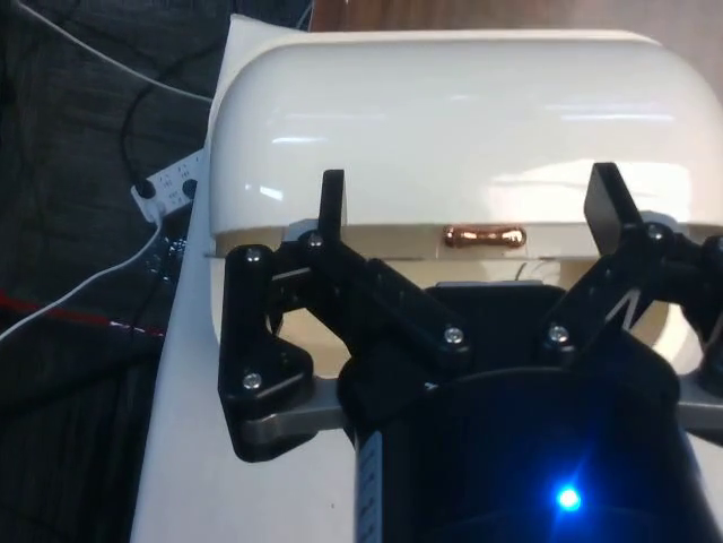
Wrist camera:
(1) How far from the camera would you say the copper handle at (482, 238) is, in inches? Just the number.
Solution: 14.2
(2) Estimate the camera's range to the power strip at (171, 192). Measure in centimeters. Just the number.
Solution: 141.3
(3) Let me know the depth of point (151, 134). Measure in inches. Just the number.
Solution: 56.5
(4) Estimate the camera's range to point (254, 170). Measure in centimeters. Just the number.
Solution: 38.3
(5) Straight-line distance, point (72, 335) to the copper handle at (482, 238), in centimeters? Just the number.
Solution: 130.3
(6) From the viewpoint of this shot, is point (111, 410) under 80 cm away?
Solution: no
